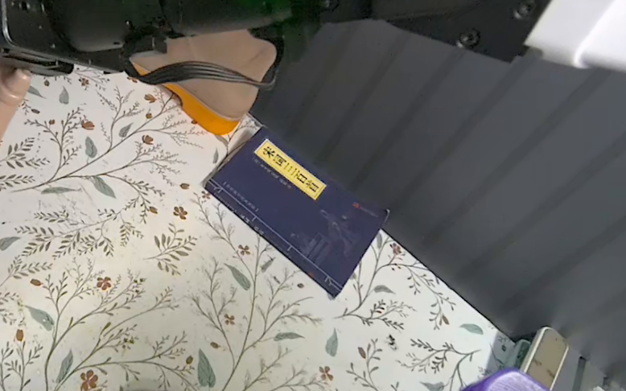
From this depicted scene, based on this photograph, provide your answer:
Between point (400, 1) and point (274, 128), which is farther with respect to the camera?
point (274, 128)

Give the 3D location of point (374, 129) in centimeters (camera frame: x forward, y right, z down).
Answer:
(75.3, 6.8, -8.1)

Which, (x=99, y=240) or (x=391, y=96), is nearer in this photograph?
(x=99, y=240)

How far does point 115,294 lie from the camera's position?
0.478 m

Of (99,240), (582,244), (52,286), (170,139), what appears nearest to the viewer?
(52,286)

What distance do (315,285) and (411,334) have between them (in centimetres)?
11.3

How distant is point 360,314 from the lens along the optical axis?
62.5 cm

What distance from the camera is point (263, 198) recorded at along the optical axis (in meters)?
0.645

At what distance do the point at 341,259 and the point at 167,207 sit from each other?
0.666 ft

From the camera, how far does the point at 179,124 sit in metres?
0.668

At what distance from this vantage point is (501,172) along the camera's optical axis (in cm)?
71.0

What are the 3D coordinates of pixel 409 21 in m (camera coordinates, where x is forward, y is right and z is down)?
(0.196, 0.029, -0.054)

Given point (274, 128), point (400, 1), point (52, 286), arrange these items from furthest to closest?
1. point (274, 128)
2. point (52, 286)
3. point (400, 1)

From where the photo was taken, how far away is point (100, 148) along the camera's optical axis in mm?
577

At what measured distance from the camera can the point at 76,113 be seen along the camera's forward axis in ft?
1.934

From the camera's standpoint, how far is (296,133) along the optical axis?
2.648ft

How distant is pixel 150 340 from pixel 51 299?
0.095 metres

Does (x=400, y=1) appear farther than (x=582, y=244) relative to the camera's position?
No

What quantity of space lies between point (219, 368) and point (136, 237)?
0.476 feet

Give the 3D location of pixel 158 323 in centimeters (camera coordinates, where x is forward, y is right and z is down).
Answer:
(48.7, -14.2, 11.1)

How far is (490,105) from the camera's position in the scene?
68.1 cm

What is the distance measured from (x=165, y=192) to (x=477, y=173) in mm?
367

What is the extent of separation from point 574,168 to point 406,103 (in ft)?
0.582
